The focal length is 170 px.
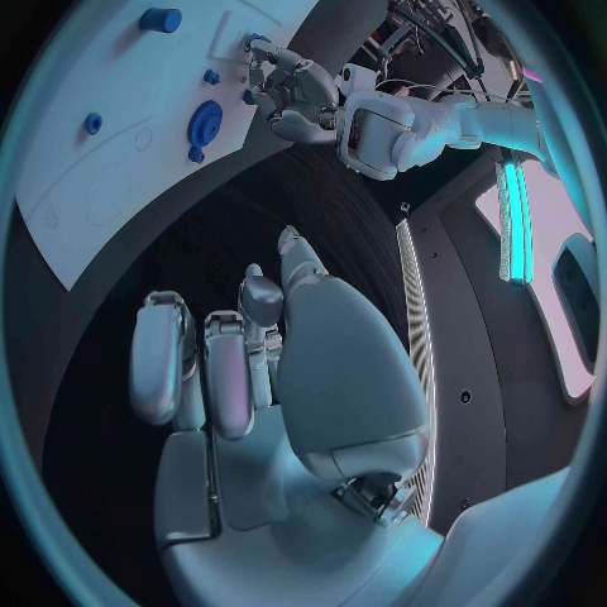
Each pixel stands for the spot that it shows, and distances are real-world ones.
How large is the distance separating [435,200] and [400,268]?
1.418m

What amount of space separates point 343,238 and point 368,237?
54.2cm

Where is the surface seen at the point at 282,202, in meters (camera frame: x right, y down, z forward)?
(-0.079, -0.402, 0.800)

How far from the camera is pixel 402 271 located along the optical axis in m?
1.976

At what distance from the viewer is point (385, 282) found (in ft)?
4.558

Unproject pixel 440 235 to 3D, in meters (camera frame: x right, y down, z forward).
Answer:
(1.840, -0.697, 1.693)

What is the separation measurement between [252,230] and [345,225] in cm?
88.8

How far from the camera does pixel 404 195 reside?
7.994 ft

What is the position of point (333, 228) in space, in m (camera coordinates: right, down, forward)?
(0.234, -0.404, 1.096)

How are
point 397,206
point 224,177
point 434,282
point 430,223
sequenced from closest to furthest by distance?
1. point 224,177
2. point 434,282
3. point 430,223
4. point 397,206

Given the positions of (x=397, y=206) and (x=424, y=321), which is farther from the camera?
(x=397, y=206)

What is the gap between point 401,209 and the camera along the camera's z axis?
2558 millimetres

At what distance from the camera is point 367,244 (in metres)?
1.420

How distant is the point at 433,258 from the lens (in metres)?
1.638

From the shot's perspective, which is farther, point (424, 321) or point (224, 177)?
point (424, 321)

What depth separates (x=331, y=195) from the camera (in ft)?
4.292

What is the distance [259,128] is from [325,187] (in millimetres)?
1094

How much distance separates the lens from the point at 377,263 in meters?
1.426

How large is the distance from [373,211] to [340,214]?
3.645 feet

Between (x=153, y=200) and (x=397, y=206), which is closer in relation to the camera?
(x=153, y=200)

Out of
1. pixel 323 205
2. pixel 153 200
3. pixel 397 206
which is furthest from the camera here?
pixel 397 206

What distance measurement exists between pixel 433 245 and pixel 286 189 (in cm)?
198.8

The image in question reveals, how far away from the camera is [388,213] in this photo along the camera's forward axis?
265.8 cm
